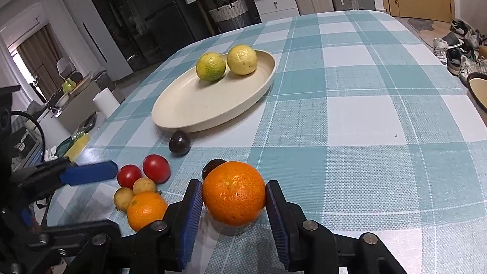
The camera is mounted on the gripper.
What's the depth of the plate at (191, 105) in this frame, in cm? 31.1 cm
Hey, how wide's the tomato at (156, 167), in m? 0.033 m
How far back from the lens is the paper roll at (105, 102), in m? 0.605 m
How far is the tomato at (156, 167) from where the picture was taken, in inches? 7.8 in
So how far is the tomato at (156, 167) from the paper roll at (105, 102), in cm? 56.4 cm
